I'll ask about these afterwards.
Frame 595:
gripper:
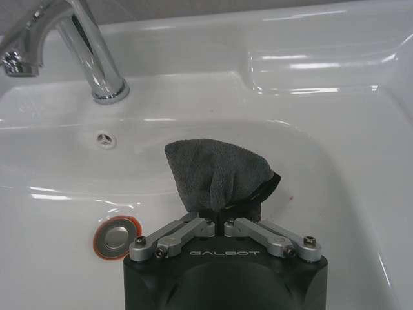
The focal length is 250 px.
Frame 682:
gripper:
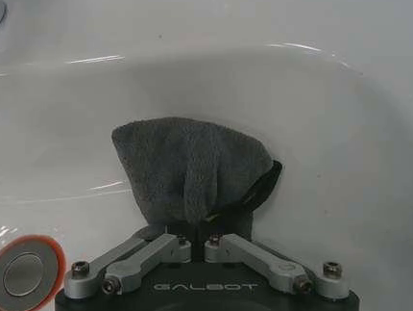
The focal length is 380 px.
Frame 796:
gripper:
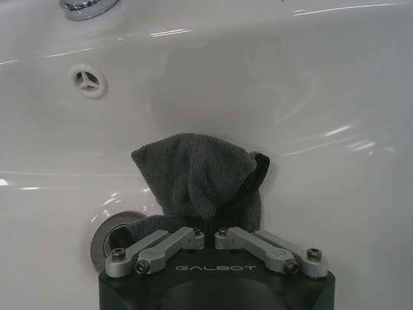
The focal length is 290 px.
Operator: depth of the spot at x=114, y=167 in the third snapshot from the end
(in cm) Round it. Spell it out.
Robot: Thirty-six centimetres.
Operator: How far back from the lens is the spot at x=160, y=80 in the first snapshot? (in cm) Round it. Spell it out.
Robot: Thirty-seven centimetres.
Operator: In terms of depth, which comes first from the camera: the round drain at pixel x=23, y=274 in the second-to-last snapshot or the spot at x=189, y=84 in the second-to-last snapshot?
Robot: The spot at x=189, y=84 in the second-to-last snapshot.
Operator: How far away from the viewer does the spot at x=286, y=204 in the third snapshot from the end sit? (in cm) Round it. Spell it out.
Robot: Twenty-eight centimetres.
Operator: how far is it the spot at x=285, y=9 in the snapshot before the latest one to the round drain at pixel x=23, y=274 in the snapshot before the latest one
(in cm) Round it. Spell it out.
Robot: Twenty-eight centimetres.
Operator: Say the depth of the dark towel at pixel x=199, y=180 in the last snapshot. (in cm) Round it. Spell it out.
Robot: Nineteen centimetres.
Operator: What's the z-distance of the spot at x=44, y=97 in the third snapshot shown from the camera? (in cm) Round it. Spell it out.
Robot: Twenty-three centimetres.
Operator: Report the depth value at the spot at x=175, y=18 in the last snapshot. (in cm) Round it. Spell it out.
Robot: Twenty centimetres.
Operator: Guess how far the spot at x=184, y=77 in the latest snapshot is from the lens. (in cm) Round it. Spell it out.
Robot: Twenty-one centimetres.
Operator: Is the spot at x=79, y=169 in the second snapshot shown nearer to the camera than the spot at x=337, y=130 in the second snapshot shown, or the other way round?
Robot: The spot at x=337, y=130 in the second snapshot shown.
